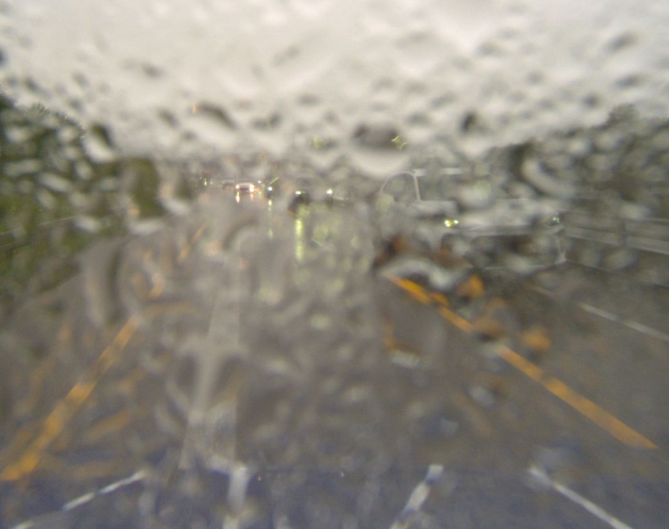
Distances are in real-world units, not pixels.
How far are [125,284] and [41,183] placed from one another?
52.9m

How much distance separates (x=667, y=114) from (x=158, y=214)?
54111 mm

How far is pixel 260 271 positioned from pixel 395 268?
2343 millimetres

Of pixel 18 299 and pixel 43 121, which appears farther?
pixel 43 121

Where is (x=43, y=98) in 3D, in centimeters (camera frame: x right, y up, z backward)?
(-3238, 1800, -5616)

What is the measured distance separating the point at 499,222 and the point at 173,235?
10352mm

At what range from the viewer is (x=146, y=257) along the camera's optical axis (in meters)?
11.6

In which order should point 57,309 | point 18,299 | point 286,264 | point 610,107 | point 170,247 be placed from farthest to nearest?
point 610,107, point 170,247, point 286,264, point 18,299, point 57,309

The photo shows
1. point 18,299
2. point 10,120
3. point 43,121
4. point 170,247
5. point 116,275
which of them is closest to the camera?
point 18,299

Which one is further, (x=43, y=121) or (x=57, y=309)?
(x=43, y=121)

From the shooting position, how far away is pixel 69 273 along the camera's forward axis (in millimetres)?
10384

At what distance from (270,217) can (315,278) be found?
12975 mm

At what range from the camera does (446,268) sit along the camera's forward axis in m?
8.35

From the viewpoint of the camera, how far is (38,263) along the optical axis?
9.46m

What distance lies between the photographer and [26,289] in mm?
8455

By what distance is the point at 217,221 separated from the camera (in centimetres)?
2085

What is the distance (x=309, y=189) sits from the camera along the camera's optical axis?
2641 centimetres

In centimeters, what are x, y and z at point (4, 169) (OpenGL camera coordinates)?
(-3154, 873, -4858)

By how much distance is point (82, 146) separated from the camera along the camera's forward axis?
63906mm

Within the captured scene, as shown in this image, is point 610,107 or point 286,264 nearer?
point 286,264

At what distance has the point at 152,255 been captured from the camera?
11.9 m

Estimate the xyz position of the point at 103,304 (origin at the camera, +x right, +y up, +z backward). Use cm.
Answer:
(-316, -55, -734)

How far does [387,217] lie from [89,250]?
22.2 ft
